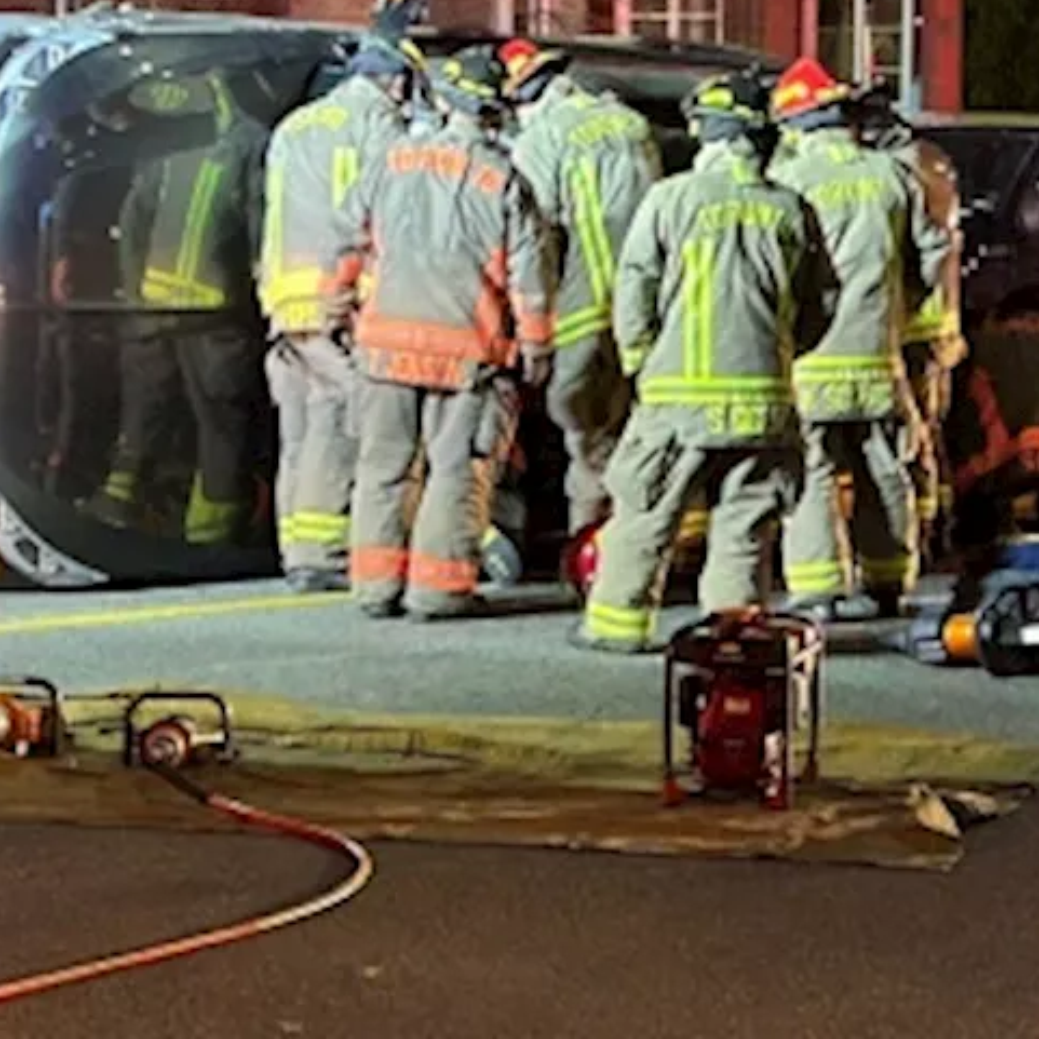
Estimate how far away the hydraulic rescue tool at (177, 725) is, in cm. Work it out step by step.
Edges: (119, 732), (235, 732)
Real size across the line of sight ≈ 30.5 cm
Size in the image = 235 − 119 = 116 px
Focal length ≈ 3260 px
Distance = focal length × real size / size in the image = 3260 × 30.5 / 116 = 857.2 cm
